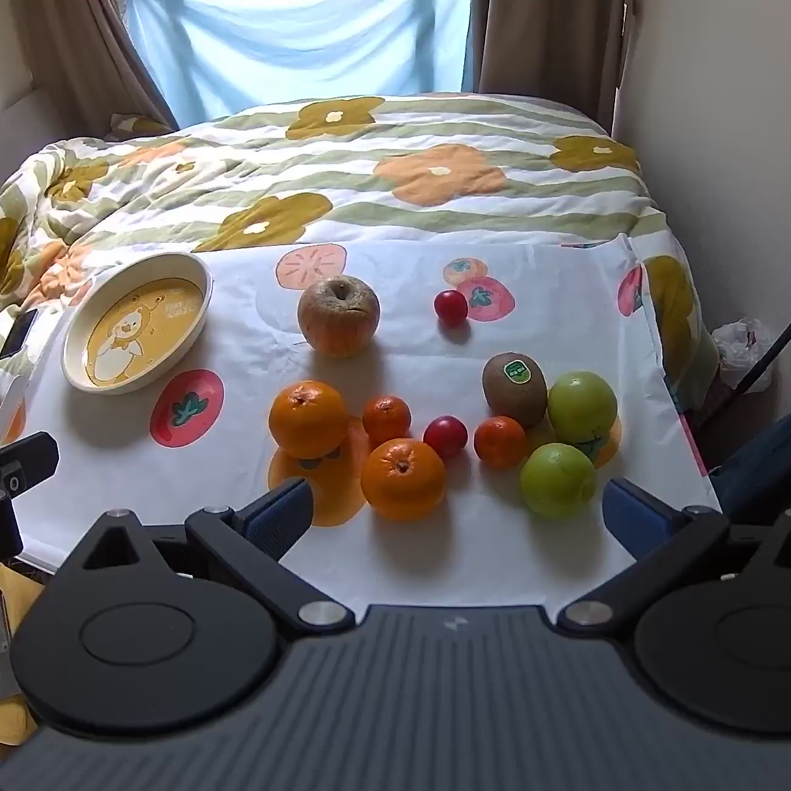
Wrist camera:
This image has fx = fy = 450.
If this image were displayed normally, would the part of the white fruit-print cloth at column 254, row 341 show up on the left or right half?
left
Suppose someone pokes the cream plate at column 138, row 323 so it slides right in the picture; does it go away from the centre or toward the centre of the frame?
toward the centre
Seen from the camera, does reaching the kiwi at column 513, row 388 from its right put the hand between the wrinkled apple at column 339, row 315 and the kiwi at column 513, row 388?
no
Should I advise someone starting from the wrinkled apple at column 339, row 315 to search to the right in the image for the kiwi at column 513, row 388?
yes
